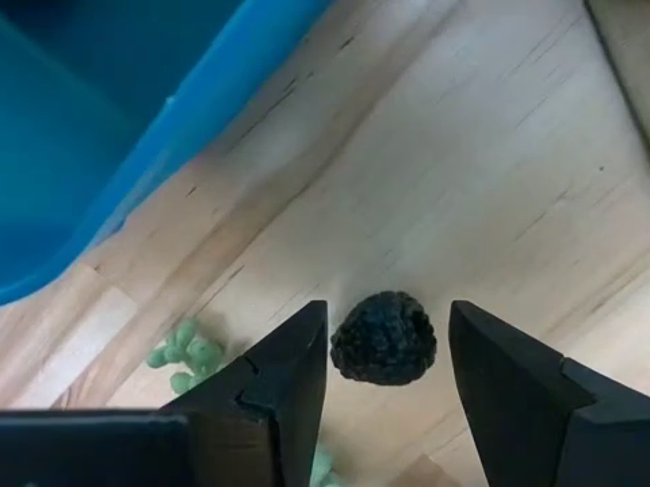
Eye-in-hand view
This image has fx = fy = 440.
[request] As a diptych made by cutting this image in two, which panel shows the part of the blue container seen at (84,89), right or left?
[reply] Left.
[request] For the blue container seen at (84,89) to come early in a sideways sweep across the picture, which side should the sweep start on, right or left?
[reply] Left.
